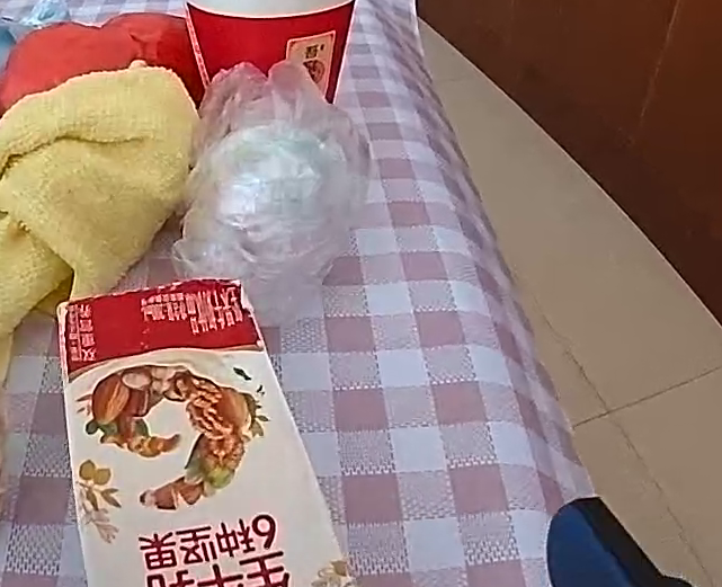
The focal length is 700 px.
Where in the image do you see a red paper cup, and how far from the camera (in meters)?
(268, 16), 0.234 meters

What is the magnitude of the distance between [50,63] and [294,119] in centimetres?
10.6

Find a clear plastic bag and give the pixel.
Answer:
(279, 185)

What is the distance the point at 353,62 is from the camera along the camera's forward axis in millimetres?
350

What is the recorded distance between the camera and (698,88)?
85.7cm

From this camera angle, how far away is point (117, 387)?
5.96 inches

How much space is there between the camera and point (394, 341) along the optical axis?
0.216 metres

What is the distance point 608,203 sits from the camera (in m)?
1.094

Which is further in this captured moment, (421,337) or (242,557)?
(421,337)

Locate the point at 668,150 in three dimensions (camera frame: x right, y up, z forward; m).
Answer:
(0.463, 0.209, 0.945)

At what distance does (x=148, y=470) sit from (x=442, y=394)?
0.094 meters

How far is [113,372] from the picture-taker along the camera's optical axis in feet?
0.506

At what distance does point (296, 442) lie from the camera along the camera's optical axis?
14.8cm

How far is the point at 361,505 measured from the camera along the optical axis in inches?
6.87

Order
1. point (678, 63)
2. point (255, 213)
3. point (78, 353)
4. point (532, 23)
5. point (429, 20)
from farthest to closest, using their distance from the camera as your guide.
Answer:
point (429, 20), point (532, 23), point (678, 63), point (255, 213), point (78, 353)

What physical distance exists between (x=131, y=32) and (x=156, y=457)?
19.5cm

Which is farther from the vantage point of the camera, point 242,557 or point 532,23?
point 532,23

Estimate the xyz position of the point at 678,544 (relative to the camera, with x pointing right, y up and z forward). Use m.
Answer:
(0.357, -0.269, 0.670)

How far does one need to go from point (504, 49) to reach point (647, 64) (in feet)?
1.291
